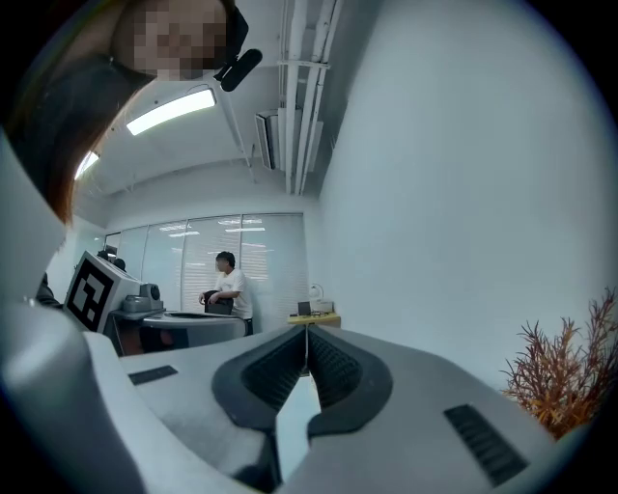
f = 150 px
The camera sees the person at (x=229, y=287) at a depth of 1.72 meters.
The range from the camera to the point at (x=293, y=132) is 1.40 meters.
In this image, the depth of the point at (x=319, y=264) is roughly 2.29 meters.
